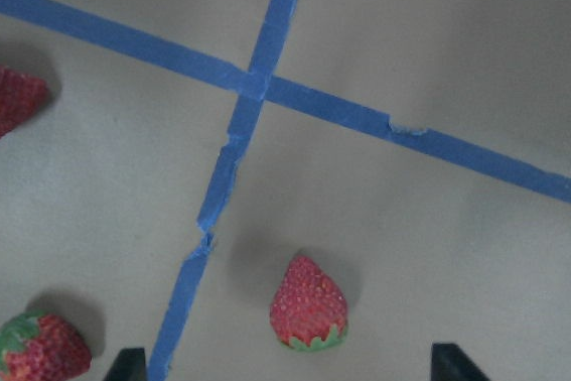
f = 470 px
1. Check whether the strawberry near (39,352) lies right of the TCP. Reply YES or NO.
NO
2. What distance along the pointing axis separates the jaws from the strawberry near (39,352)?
Around 0.016m to go.
